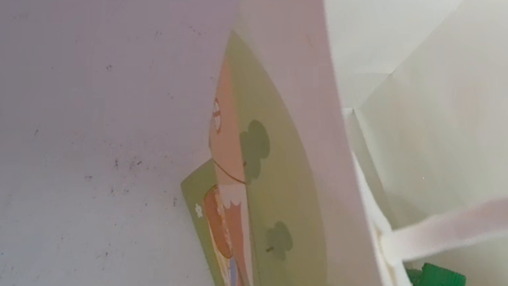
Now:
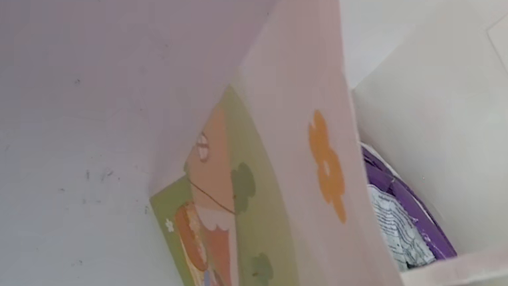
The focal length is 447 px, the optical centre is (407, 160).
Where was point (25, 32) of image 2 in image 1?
[58, 16]
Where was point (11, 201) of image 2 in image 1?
[38, 187]
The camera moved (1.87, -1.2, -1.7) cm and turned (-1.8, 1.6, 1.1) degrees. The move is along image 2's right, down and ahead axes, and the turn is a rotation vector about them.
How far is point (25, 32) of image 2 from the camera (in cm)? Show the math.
Same point in image 1: (58, 16)
Lens distortion: small, but non-square pixels can throw off triangulation
Estimated depth ~ 29.3 cm
